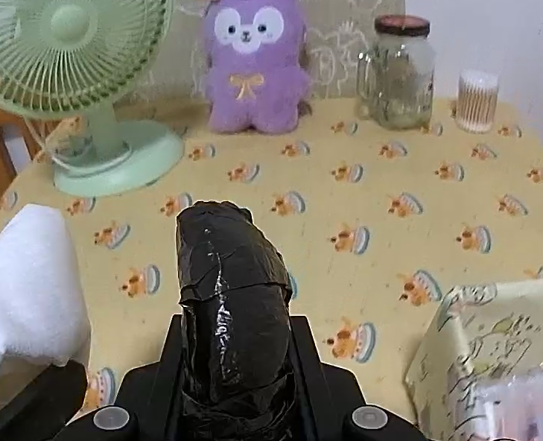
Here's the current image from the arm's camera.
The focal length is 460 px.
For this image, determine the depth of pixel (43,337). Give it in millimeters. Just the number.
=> 111
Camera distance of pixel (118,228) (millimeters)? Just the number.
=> 454
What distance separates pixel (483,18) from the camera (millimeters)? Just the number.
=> 590
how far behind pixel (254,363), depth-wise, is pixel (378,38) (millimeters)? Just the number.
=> 453
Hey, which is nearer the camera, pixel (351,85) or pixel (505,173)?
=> pixel (505,173)
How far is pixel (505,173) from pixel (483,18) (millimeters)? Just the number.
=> 272
